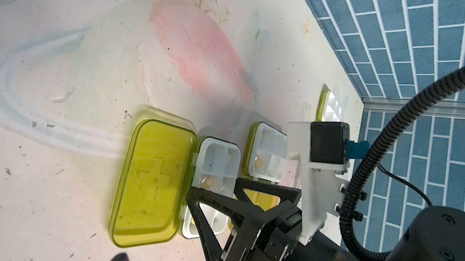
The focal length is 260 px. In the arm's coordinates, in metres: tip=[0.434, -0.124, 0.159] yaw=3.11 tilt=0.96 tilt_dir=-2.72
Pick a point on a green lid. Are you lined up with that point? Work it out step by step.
Green lid: at (156, 177)
Going straight down, the gripper lands at: (71, 171)
Error right in the image ≈ 0.067 m
Error up in the image ≈ -0.022 m
Image right, in the arm's axes = (cos(yaw), sin(yaw)) = (cos(3.11), sin(3.11)) = (-1.000, 0.032)
Image up, in the arm's axes = (-sin(yaw), cos(yaw)) = (-0.032, -1.000)
Move = error right * image right + error up * image up = 0.067 * (-1.000, 0.032) + (-0.022) * (-0.032, -1.000) = (-0.066, 0.024) m
New position = tip + move = (0.434, -0.124) + (-0.066, 0.024) = (0.368, -0.100) m
Length of the move = sqrt((-0.066)^2 + 0.024^2) = 0.070 m
Lined up (within 0.02 m)? 0.070 >= 0.02, so no
